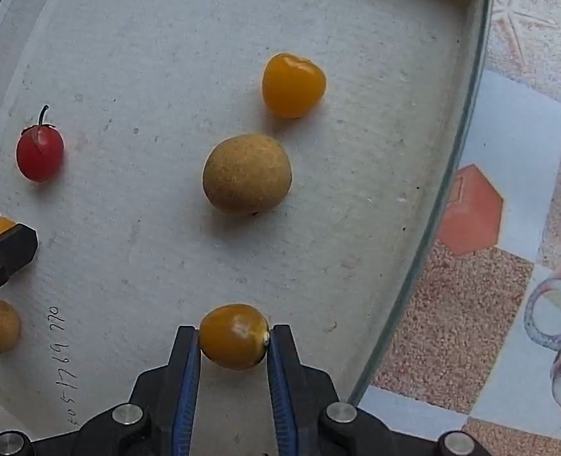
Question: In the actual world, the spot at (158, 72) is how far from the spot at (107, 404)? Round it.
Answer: Around 14 centimetres.

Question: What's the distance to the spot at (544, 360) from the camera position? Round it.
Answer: 12 centimetres.

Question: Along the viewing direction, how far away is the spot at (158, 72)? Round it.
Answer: 15 centimetres or so.

